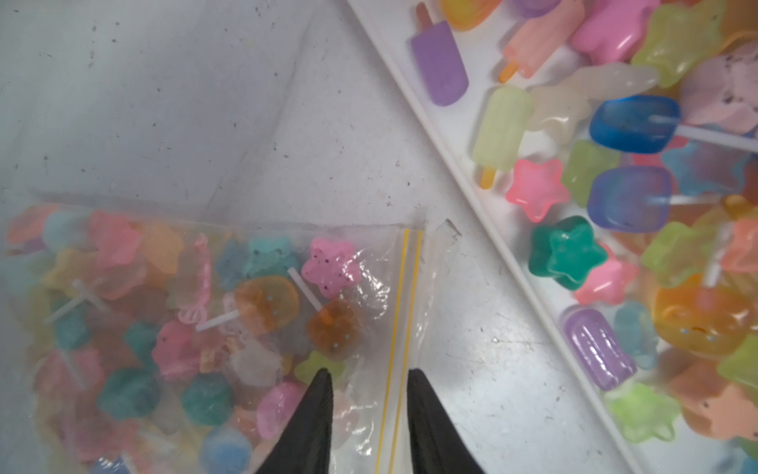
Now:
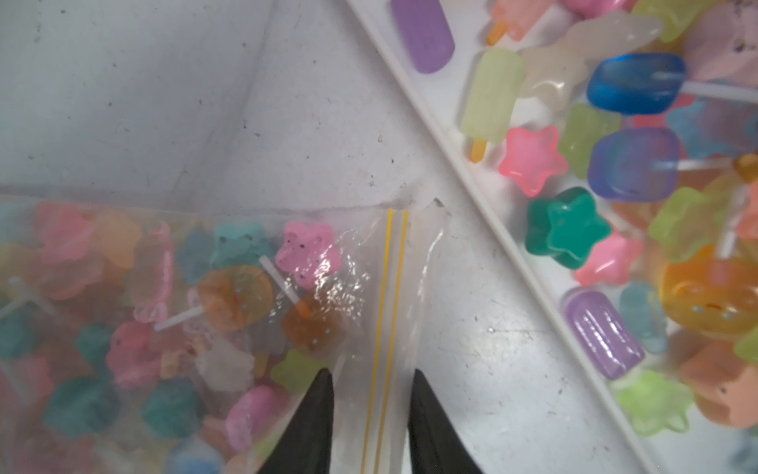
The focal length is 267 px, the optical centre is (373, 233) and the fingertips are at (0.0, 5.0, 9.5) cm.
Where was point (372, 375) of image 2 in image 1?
[387, 379]
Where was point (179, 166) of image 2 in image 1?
[215, 182]
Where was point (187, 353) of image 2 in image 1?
[223, 351]
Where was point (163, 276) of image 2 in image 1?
[203, 283]
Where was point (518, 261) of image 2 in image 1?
[521, 280]
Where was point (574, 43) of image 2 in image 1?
[578, 84]
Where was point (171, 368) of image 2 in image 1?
[209, 364]
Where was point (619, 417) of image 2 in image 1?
[610, 425]
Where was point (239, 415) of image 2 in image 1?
[267, 408]
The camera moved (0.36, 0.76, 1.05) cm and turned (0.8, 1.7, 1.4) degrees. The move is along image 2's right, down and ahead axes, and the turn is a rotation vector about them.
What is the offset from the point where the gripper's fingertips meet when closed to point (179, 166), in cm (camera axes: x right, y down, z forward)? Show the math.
In image 1: (215, 182)
Lens distortion: small
Without the rotation = (215, 182) rotated by (-0.8, -1.7, -1.4) degrees = (203, 189)
Shift in x = 203 − 179 = 24 px
Pixels from centre = 203 − 373 = -170 px
Depth = (focal length × move right − pixels from centre × move ahead) / shift = (267 × 0.36 − (-170) × 1.05) / 24 = (96.12 − (-178.5)) / 24 = 274.62 / 24 = 11.4 cm
Right of the camera ≈ -8.3 cm
Down from the camera ≈ -2.7 cm
Offset = (right, down, depth) − fingertips = (-8.3, -2.7, 11.4) − (0.0, 5.0, 9.5) = (-8.3, -7.7, 1.9) cm
Between the fingers? no
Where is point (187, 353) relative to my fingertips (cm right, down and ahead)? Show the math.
In image 1: (223, 351)
Lens distortion: small
Without the rotation = (223, 351) rotated by (-0.8, -1.7, -1.4) degrees = (214, 361)
Shift in x = 214 − 187 = 27 px
Pixels from centre = 214 − 373 = -159 px
Depth = (focal length × move right − pixels from centre × move ahead) / shift = (267 × 0.36 − (-159) × 1.05) / 27 = (96.12 − (-166.95)) / 27 = 263.07 / 27 = 9.7 cm
Right of the camera ≈ -6.8 cm
Down from the camera ≈ 4.1 cm
Offset = (right, down, depth) − fingertips = (-6.8, 4.1, 9.7) − (0.0, 5.0, 9.5) = (-6.8, -0.9, 0.2) cm
Between the fingers? no
